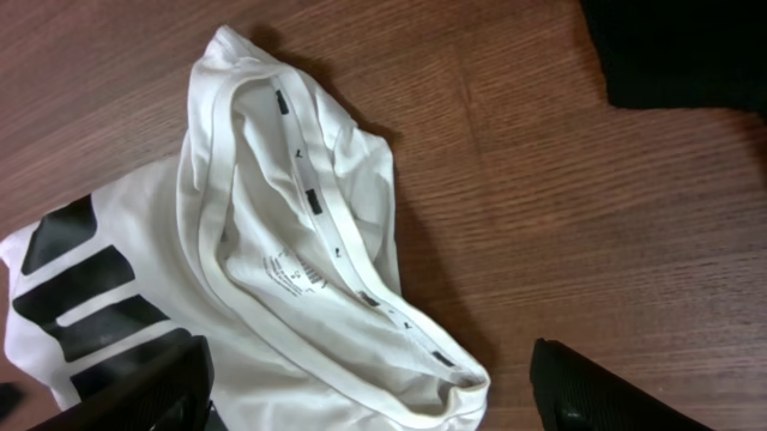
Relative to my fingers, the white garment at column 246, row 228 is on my left.
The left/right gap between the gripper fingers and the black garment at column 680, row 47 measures 12.7 cm to the right.
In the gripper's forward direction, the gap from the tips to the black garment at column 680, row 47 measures 10.7 cm.
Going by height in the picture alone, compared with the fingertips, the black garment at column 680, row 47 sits higher.
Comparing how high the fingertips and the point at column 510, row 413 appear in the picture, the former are higher.
